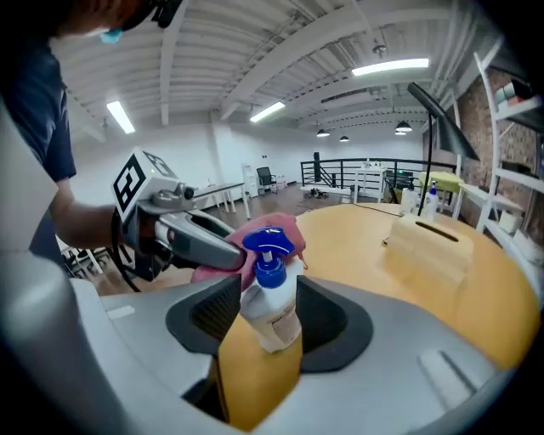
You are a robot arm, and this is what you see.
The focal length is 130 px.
**Question:** What distance separates point (248, 157) from the camera? Tell me briefly.
**Answer:** About 4125mm from the camera.

**Question:** Which one's nearer, point (180, 239) or point (374, 234)? Tell me briefly.
**Answer:** Going with point (180, 239).

**Question:** Which sits further from the lens, point (287, 245) or point (164, 193)? Tell me briefly.
**Answer:** Point (164, 193) is more distant.

**Question:** Quick one: depth of point (192, 172)? Tell me briefly.
**Answer:** It's 3232mm away.

**Question:** Let me know the depth of point (284, 249). Tell me briefly.
**Answer:** The camera is 99mm from point (284, 249).

